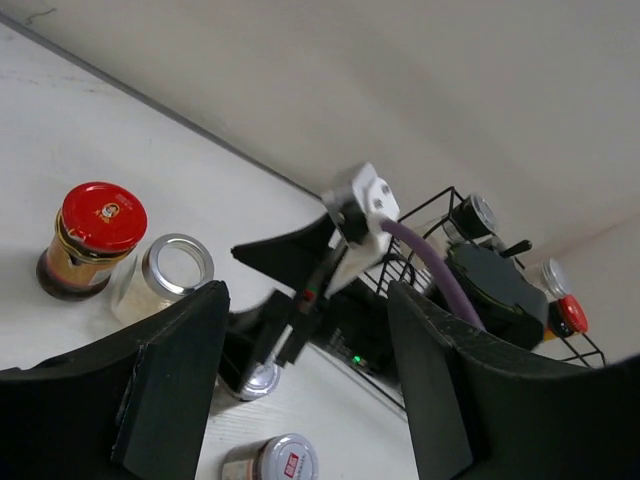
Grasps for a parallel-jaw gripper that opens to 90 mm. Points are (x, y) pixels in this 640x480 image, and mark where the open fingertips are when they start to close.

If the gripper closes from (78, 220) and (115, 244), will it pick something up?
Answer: No

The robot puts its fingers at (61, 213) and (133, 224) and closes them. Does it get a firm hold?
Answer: No

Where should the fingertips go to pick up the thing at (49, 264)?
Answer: [[46, 207], [145, 252]]

